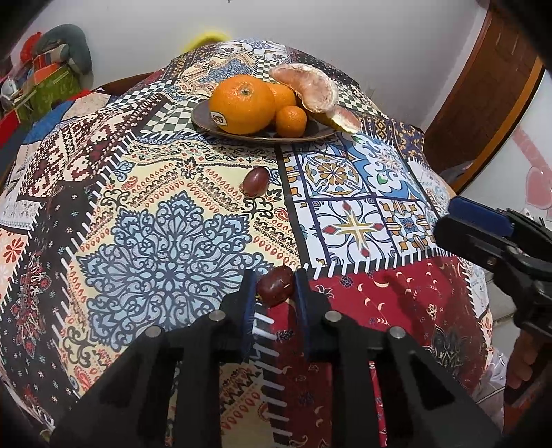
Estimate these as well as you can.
The surface at (381, 93) has a depth from the camera of 1.418m.
The distance between the lens and the patterned cloth located at (166, 241) is 0.134m.
The camera sees the dark red date located at (275, 286) at a depth of 0.110m.
In the depth comparison of the surface at (363, 138) and the surface at (443, 274), the closer one is the surface at (443, 274).
Seen from the camera, the surface at (222, 197) lies at a depth of 0.171m.
Of the surface at (348, 242) and the surface at (352, 167), the lower depth value goes to the surface at (348, 242).
